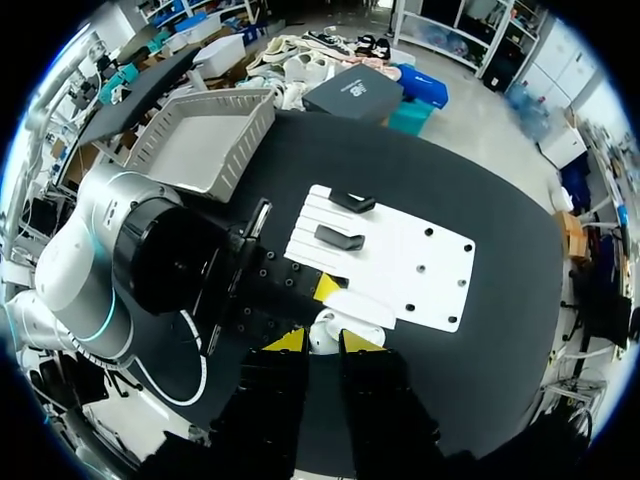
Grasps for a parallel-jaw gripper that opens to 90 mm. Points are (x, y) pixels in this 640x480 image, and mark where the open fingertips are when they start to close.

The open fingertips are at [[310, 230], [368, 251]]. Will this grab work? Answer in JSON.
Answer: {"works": true}

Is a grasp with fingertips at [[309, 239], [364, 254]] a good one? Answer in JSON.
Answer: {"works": true}

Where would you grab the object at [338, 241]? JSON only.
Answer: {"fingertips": [[334, 255], [342, 228]]}

